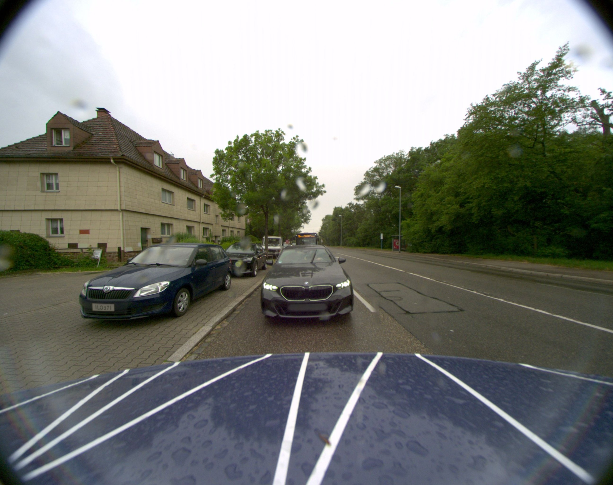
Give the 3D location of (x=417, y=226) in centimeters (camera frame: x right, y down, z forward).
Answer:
(1593, -269, 3132)

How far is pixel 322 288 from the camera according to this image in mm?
3949

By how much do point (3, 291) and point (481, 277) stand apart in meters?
17.9

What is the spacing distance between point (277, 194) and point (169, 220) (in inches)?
401

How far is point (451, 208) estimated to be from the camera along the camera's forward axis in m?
20.3

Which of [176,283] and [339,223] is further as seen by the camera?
[339,223]

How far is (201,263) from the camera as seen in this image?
5841 millimetres

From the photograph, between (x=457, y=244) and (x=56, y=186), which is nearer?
(x=56, y=186)

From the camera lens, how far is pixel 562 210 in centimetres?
1431

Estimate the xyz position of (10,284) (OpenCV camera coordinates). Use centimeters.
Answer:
(-1165, 153, 845)

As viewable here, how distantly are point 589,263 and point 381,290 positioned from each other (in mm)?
14035

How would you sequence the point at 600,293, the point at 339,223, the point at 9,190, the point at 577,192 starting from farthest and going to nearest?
the point at 339,223, the point at 577,192, the point at 9,190, the point at 600,293

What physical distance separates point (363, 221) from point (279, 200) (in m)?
47.8

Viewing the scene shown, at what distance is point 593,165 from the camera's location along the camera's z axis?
43.8 feet

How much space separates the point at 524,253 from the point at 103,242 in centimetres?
3108

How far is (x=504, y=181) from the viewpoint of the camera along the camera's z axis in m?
14.6

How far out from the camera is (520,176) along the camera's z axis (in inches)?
531

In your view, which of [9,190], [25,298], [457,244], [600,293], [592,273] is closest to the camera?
[25,298]

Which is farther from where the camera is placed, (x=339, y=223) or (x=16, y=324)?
(x=339, y=223)

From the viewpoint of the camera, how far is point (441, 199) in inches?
946

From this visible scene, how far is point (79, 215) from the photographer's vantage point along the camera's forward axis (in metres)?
12.8

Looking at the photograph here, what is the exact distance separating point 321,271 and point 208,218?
23.2m

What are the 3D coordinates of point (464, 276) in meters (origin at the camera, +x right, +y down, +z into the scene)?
(7.21, 1.44, 9.89)
